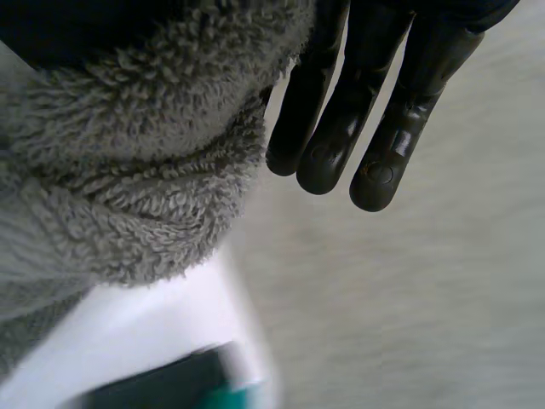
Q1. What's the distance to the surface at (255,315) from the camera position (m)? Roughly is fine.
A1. About 0.62 m

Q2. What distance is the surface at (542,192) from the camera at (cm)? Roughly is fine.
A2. About 48 cm

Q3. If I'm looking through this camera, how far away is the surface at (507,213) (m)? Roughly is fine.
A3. About 0.49 m

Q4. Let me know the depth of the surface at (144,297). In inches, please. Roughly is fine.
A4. About 15 in

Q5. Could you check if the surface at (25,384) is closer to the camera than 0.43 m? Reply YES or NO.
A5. YES

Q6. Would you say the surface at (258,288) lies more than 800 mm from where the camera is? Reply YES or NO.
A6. NO

